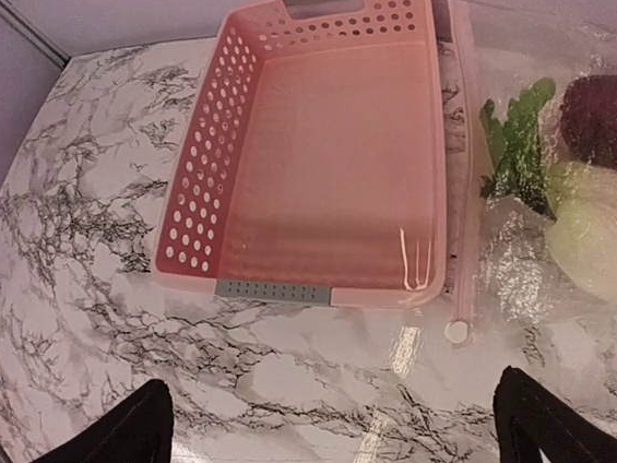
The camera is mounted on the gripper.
forward fingertip travel left to the slider seen at <457, 332> (centimetres): 12
the slider seen at <457, 332> horizontal side vs hand: right
